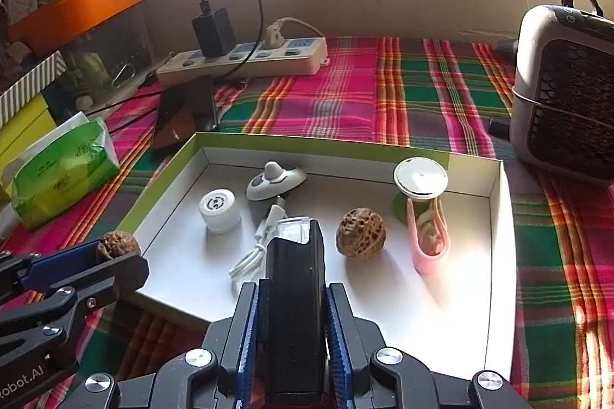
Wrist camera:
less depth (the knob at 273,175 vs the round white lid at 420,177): The round white lid.
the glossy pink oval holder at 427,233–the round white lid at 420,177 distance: 1.4 inches.
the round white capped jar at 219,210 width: 1.0 inches.
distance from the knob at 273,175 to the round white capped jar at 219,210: 1.7 inches.
